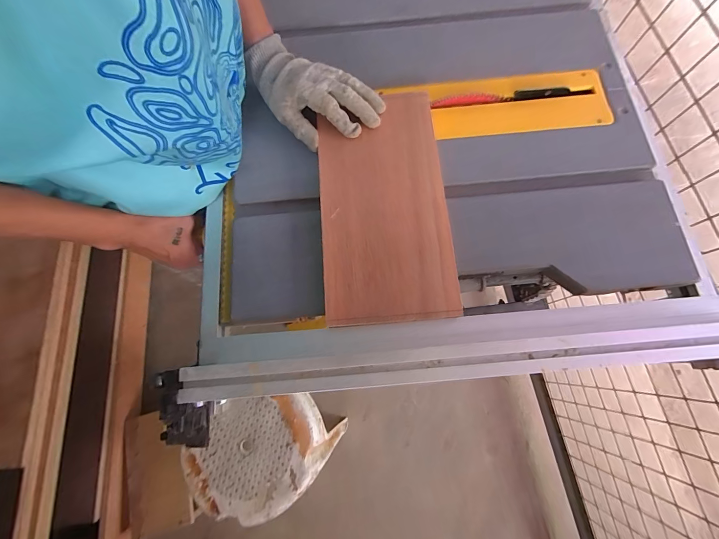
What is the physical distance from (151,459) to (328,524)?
60.6 centimetres

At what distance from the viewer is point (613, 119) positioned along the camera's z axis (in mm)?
430

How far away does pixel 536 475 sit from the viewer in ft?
3.377

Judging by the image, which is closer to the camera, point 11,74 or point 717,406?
point 11,74

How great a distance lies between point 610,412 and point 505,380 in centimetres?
35.3

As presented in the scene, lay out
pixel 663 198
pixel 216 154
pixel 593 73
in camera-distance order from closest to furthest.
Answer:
pixel 216 154, pixel 663 198, pixel 593 73

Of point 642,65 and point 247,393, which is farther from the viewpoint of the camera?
point 642,65

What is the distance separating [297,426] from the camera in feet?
2.402

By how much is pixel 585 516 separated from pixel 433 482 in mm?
435

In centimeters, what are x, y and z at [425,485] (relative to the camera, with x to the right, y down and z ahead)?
(21.7, 71.5, 106.0)

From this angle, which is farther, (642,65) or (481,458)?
(481,458)

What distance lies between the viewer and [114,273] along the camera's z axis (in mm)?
1070

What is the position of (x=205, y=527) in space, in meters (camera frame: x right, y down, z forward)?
(-0.513, 0.859, 1.066)

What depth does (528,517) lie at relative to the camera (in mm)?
1016

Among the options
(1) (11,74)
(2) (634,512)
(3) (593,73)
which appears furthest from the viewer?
(2) (634,512)

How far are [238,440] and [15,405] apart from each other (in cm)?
54.1

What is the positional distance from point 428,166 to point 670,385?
0.640 m

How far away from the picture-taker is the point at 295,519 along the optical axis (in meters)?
1.037

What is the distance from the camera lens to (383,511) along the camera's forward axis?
105.0 cm

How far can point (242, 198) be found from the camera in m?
0.436

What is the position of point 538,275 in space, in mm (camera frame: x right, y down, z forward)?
(291, 9, 522)

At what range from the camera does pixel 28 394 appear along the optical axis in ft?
2.558

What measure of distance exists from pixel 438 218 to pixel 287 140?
24.2cm
